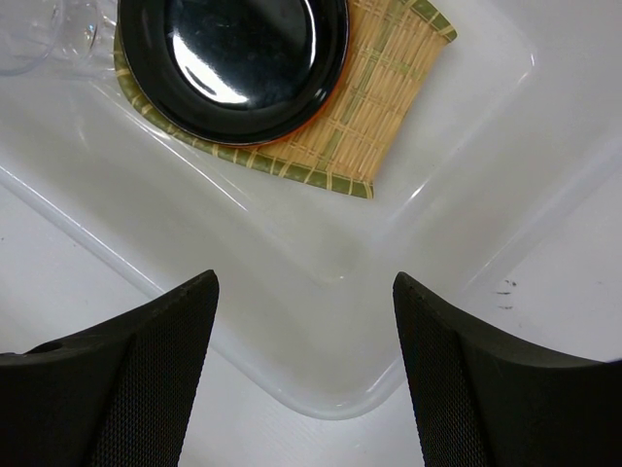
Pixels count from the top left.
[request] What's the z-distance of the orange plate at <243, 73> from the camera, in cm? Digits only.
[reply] 25.6
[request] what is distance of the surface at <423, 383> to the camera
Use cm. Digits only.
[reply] 10.5
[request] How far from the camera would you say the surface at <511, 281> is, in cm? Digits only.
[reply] 31.9
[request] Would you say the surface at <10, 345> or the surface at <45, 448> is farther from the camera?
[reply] surface at <10, 345>
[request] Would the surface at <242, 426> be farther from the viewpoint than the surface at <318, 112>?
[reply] Yes
